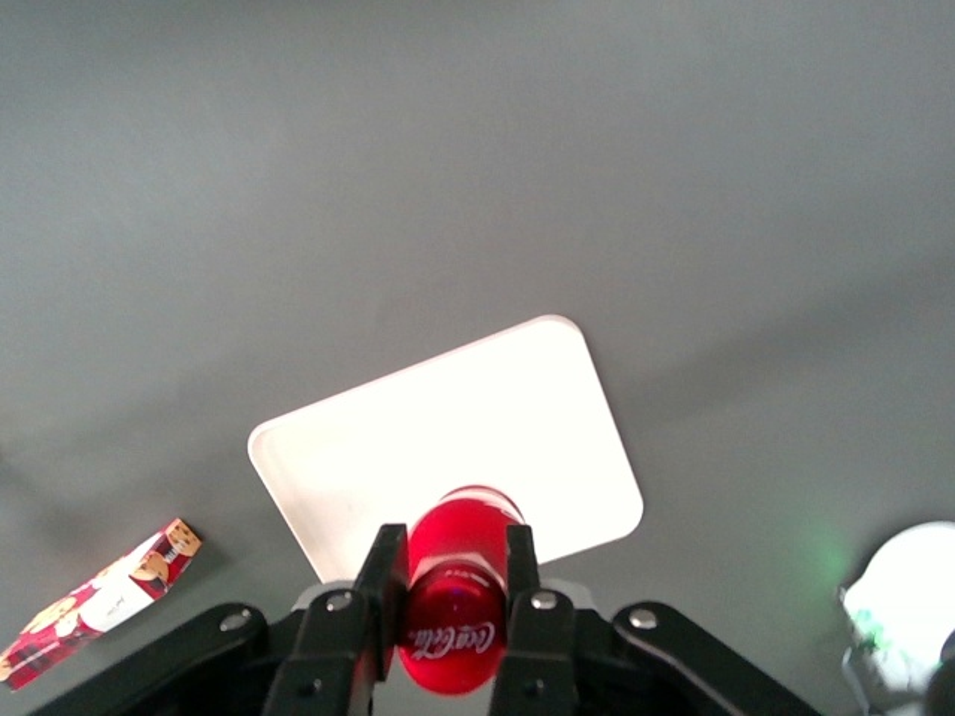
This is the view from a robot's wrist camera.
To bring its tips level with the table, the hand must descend 43.4 cm.
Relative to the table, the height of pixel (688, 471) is 0.0 cm.
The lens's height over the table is 56.5 cm.
